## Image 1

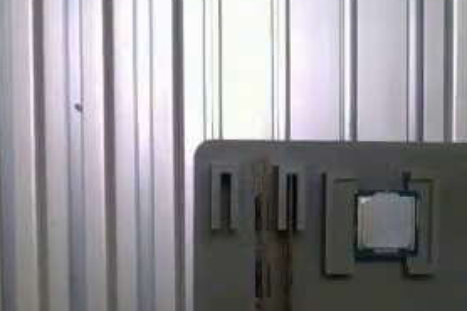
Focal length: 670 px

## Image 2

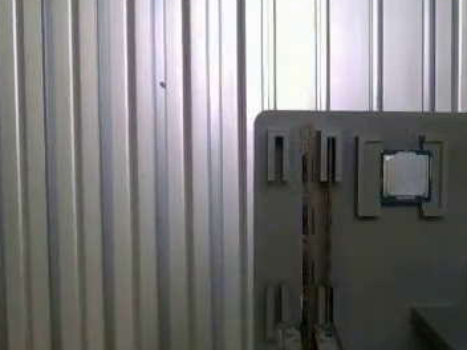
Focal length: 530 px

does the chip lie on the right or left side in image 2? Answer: right
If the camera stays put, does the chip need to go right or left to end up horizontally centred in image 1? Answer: left
